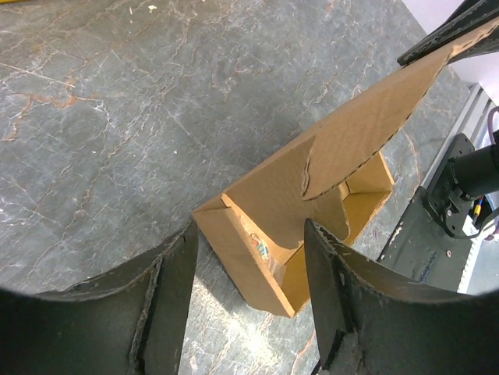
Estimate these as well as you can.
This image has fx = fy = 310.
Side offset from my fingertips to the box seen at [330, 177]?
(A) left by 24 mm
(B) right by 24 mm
(B) right by 24 mm
